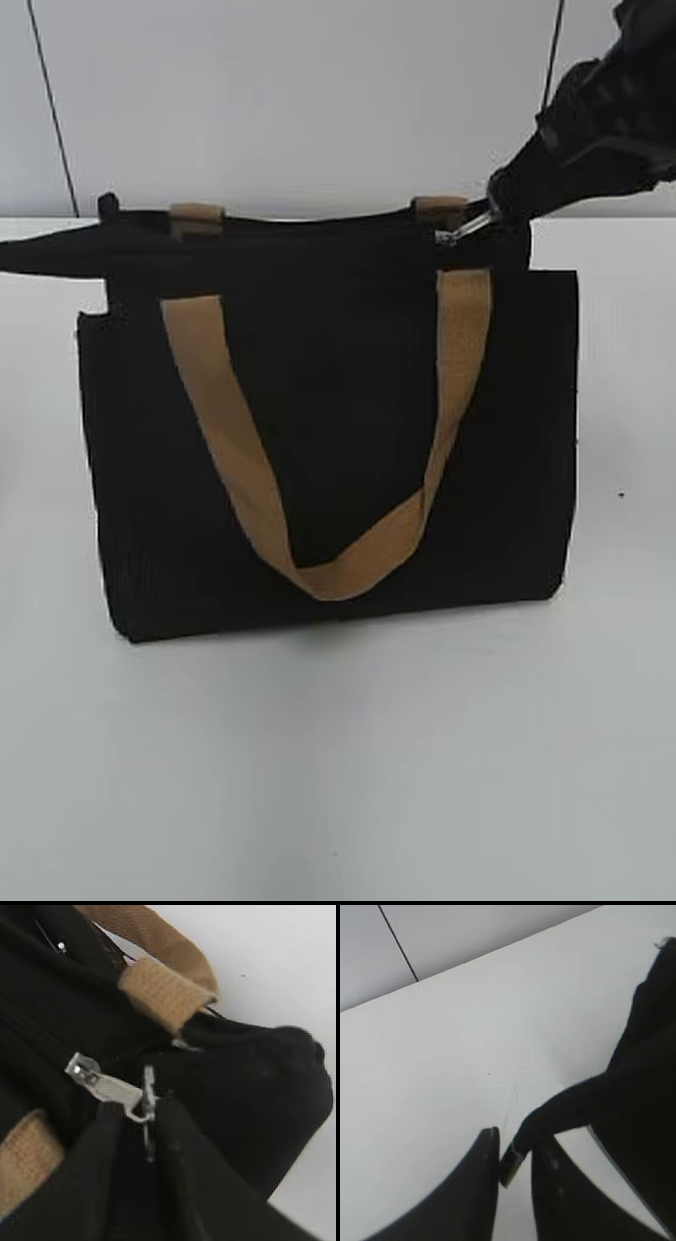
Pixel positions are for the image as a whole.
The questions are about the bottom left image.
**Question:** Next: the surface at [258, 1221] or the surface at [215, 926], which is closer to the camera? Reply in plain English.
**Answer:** The surface at [258, 1221], I think.

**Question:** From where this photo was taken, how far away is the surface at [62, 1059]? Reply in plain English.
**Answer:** About 0.148 m.

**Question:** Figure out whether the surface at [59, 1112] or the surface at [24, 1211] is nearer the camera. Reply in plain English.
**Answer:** It looks like the surface at [24, 1211] is nearer.

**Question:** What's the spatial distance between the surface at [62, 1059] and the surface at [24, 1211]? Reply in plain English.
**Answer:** It's about 0.079 m.

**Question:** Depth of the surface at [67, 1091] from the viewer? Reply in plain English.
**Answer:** Somewhere near 0.148 m.

